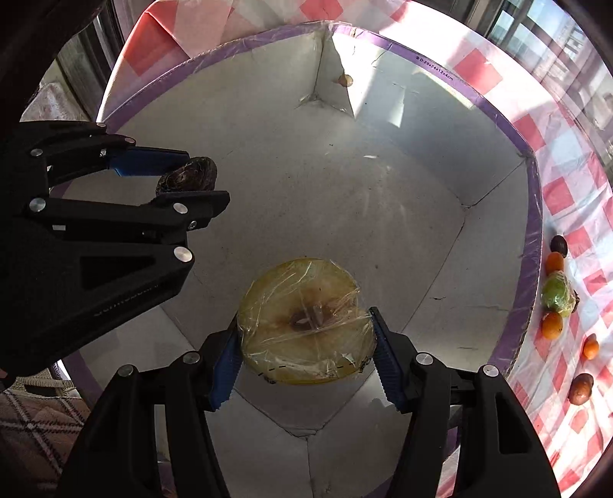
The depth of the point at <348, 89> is 0.230m.
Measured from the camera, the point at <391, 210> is 0.206m away.
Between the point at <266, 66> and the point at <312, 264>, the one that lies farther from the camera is the point at <266, 66>.
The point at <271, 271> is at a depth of 0.112m.
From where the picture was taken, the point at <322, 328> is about 0.095m away.
